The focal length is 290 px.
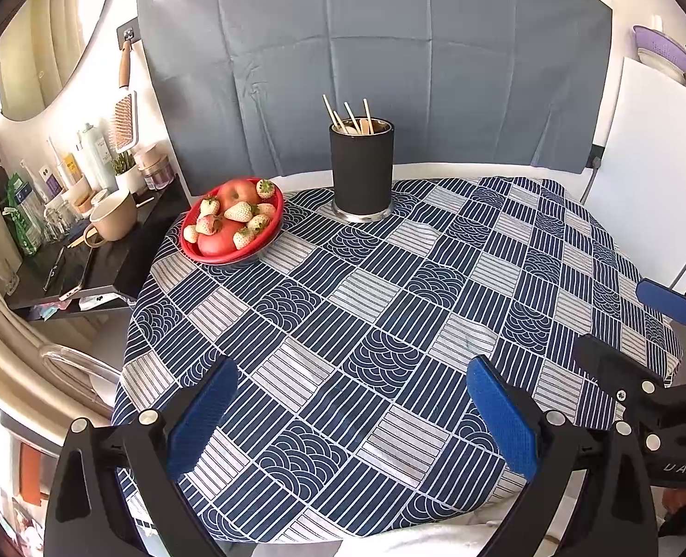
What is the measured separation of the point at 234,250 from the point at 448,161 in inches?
21.39

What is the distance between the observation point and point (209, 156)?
55.9 centimetres

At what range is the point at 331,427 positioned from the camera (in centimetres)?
27.3

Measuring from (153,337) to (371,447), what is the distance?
0.342 m

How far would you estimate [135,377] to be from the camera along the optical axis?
0.303m

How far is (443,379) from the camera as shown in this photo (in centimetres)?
30.1

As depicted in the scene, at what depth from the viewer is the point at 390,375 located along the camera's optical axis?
0.311 metres

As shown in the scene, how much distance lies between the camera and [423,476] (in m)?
0.227

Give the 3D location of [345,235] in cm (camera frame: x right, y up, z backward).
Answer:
(0.5, 7.4, -47.9)

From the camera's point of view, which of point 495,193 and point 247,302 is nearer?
point 247,302

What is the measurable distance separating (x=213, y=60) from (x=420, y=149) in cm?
50.2

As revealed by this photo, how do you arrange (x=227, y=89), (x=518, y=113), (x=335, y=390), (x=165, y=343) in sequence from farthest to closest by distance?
(x=518, y=113), (x=227, y=89), (x=165, y=343), (x=335, y=390)

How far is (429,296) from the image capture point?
0.381 meters

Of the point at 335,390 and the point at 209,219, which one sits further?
the point at 209,219

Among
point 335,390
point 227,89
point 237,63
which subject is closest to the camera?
point 335,390

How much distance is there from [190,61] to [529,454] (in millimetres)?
691

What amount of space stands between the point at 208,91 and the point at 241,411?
1.918 ft

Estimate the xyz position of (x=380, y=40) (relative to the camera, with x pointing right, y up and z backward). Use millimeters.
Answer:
(69, 462, -407)

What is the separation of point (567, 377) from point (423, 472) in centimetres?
23.0

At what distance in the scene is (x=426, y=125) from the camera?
0.554m

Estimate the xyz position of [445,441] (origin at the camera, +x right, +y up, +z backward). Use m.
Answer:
(0.107, -0.172, -0.251)

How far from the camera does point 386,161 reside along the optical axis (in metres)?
0.434

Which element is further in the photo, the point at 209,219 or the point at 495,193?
the point at 495,193
